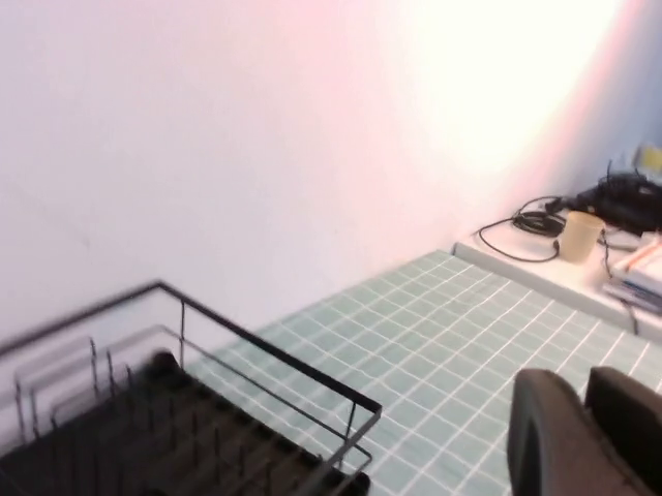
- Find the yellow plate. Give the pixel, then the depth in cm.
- not in this picture
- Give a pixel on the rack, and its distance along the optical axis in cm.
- (x=208, y=414), 66.8cm
